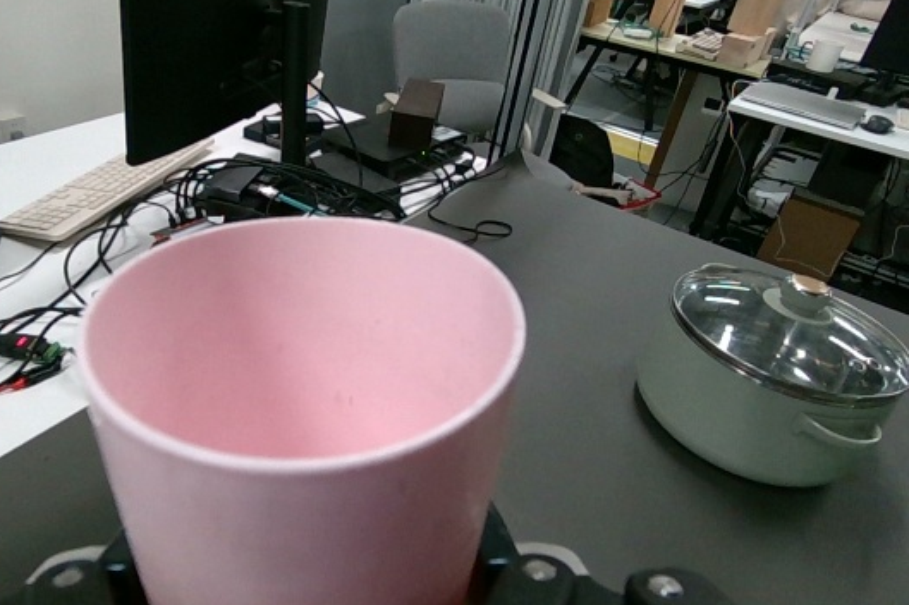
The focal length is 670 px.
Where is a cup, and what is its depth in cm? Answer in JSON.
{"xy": [299, 378], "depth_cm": 15.3}
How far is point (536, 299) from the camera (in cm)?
97.1
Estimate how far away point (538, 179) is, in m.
1.335
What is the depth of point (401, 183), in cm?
122.2
